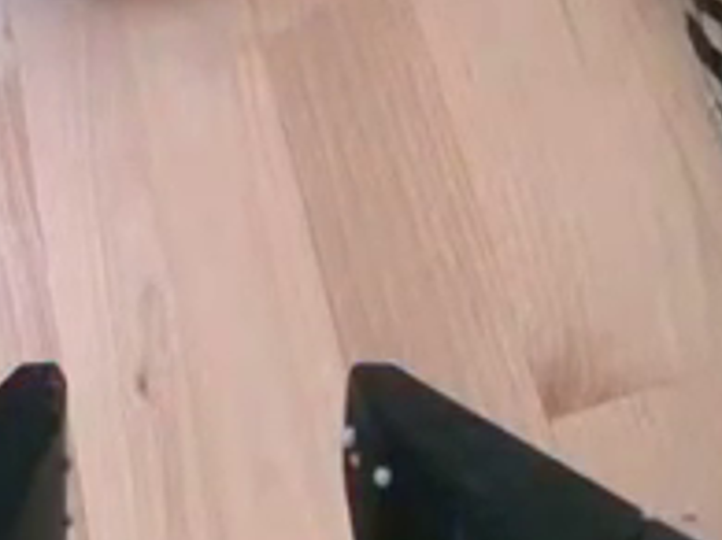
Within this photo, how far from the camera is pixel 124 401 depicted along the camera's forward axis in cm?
35.4

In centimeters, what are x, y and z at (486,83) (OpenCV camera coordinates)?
(3.0, -4.8, 31.5)

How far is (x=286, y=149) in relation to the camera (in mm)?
343

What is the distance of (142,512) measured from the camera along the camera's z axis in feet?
1.123

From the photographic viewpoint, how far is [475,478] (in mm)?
84

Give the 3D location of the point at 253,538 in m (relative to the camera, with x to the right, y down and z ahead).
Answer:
(-0.030, 0.072, 0.323)

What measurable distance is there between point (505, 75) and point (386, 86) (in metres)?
0.034

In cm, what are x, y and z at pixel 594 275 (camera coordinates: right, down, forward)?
(5.1, 0.1, 29.2)

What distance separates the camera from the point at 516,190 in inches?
12.04

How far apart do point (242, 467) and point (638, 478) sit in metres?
0.105

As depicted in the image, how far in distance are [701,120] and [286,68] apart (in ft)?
0.385

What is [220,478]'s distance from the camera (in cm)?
33.2

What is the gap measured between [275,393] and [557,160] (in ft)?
0.315

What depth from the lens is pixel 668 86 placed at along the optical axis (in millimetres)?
292

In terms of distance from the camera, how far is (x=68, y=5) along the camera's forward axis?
15.84 inches

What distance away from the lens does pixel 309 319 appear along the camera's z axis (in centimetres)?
32.8
